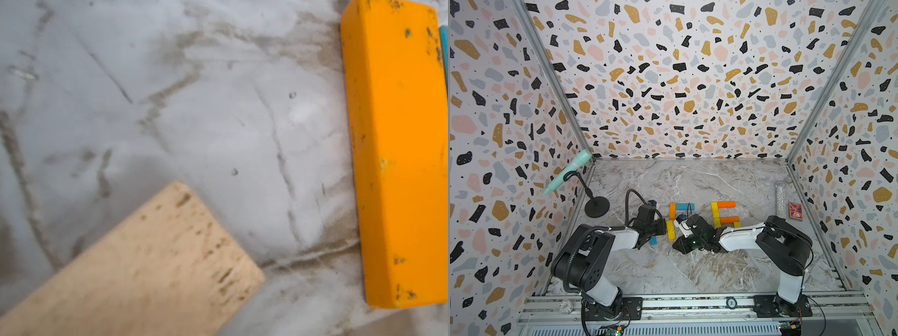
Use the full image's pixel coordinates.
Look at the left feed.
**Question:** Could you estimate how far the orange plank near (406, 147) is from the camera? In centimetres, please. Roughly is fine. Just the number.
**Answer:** 10

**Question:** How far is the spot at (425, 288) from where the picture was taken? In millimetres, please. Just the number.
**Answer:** 89

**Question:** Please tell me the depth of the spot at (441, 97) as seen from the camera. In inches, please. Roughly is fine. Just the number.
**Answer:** 4

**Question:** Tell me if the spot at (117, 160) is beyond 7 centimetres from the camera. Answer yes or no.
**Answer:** yes

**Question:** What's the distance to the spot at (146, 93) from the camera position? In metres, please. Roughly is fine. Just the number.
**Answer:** 0.11

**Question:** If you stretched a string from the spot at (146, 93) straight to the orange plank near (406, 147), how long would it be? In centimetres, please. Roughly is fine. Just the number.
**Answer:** 7

